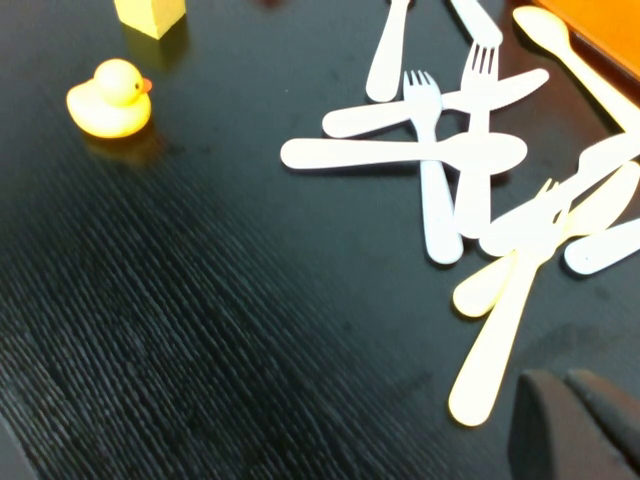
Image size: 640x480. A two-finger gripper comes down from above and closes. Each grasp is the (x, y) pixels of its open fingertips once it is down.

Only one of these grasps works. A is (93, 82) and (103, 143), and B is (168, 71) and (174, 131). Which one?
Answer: A

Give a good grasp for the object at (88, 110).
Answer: [[49, 128], [170, 91]]

